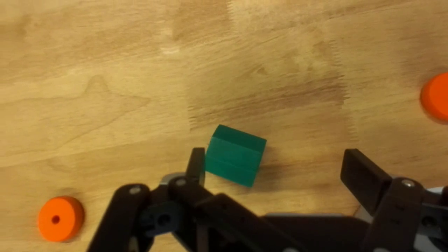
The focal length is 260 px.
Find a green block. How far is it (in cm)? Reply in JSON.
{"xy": [235, 149], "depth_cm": 17.9}
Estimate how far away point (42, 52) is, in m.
0.257
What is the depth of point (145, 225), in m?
0.102
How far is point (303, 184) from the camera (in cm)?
20.6
